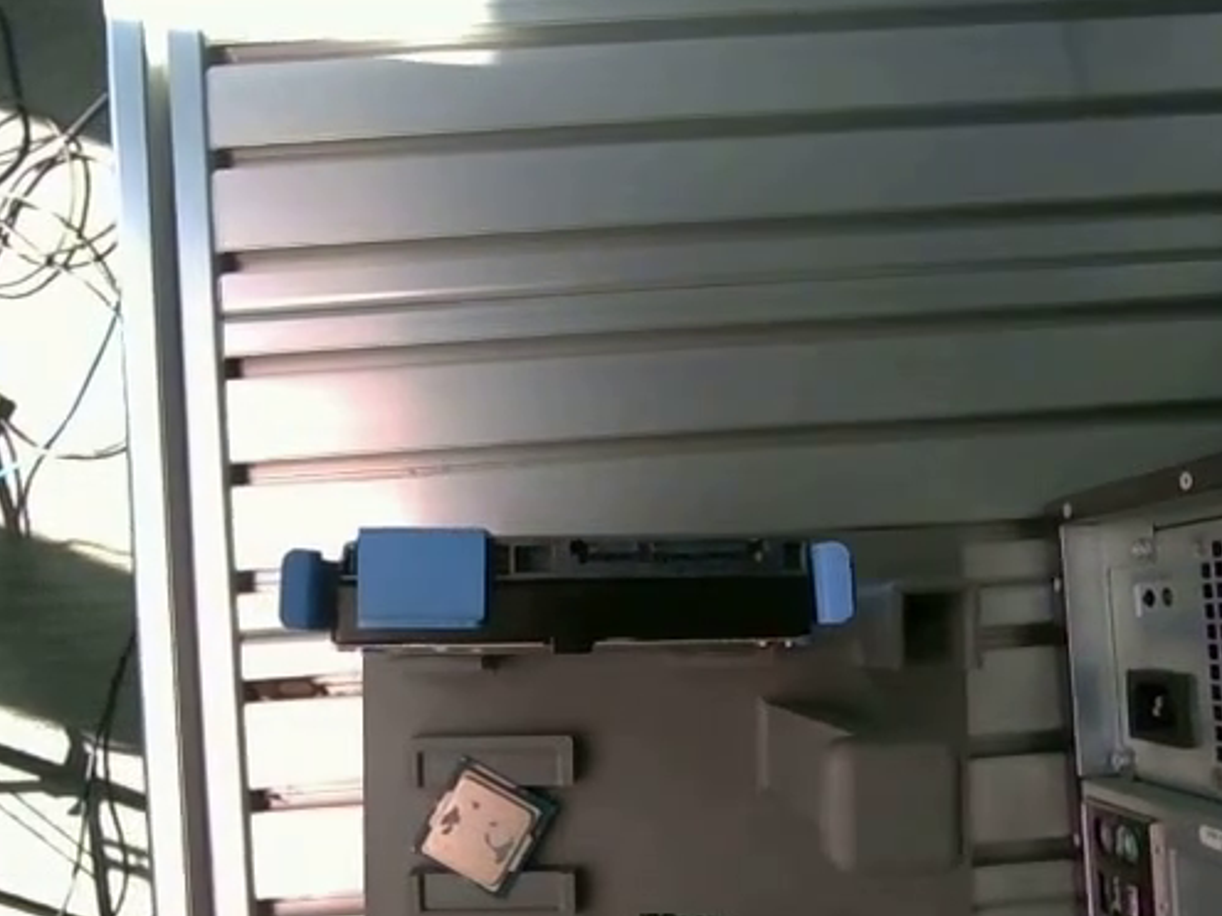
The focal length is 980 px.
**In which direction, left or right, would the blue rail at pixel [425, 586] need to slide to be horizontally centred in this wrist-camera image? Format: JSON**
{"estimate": "right"}

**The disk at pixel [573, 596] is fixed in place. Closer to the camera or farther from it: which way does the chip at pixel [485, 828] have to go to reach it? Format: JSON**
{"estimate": "closer"}

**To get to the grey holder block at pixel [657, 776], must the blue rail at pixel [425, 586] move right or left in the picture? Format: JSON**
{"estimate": "right"}

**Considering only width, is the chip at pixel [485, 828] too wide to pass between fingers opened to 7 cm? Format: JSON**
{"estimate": false}

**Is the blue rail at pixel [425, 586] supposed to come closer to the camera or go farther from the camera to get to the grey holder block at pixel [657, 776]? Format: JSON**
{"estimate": "farther"}

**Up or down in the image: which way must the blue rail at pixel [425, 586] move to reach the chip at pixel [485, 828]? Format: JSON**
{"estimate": "down"}

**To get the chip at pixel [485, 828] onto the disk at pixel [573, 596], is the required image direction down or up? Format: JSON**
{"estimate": "up"}

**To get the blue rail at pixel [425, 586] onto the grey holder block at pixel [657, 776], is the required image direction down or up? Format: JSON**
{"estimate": "down"}

